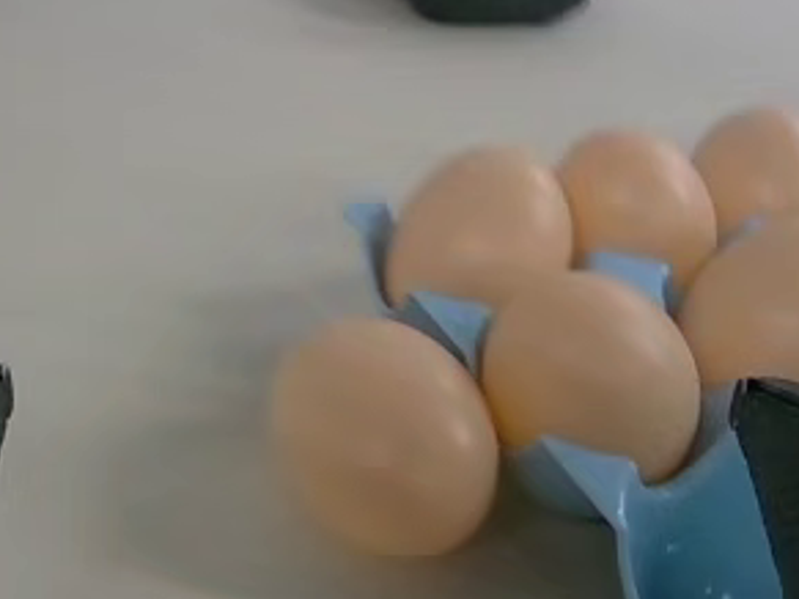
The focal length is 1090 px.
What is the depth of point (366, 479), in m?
0.178
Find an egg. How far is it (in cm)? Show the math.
Location: (383, 430)
Endpoints: (384, 320), (384, 553)
Size in pixels = 553 - 320 = 233 px
True size ≈ 4.2 cm
Distance = focal length · true size / size in pixels = 1090 · 4.2 / 233 = 19.6 cm
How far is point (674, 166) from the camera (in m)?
0.248
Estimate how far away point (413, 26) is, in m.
0.454
